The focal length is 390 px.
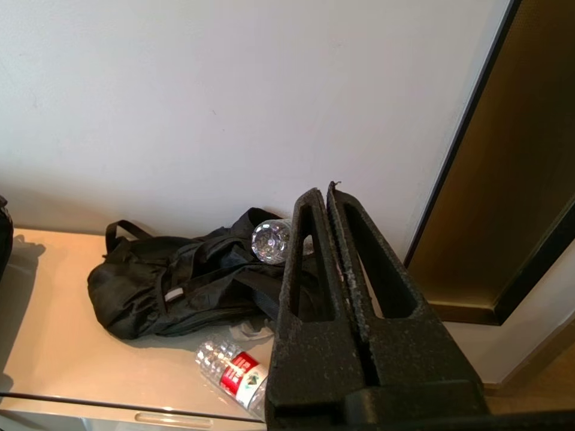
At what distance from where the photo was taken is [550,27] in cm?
49.1

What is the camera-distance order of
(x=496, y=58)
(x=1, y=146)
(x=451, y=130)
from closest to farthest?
(x=496, y=58) < (x=451, y=130) < (x=1, y=146)

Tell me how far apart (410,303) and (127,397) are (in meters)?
0.651

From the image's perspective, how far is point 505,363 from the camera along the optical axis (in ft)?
4.011

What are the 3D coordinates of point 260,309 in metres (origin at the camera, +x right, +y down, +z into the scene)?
(-0.044, 0.155, 0.633)

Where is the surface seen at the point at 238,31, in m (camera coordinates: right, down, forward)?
(-0.066, -0.247, 0.517)

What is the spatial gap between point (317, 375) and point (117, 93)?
0.631m

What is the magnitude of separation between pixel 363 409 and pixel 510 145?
0.674m

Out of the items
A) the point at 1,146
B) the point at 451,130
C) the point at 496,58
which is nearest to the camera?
the point at 496,58

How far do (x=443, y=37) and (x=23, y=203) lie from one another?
0.848 meters

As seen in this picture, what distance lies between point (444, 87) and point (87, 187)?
0.661 m

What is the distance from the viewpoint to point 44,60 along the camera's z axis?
0.564 meters

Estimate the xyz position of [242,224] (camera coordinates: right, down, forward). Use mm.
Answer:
(-84, 17, 716)

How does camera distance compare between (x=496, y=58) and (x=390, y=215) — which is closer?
(x=496, y=58)

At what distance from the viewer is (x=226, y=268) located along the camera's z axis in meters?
0.664

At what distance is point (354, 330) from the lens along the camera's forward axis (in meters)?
0.082

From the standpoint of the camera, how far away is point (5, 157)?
0.709 m

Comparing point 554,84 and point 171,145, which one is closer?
point 554,84

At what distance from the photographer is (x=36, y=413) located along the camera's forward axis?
589 mm

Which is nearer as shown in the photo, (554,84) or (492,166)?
(554,84)

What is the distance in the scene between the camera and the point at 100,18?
51.5 centimetres

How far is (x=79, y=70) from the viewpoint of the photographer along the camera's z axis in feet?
1.876

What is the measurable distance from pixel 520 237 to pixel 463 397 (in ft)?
2.816
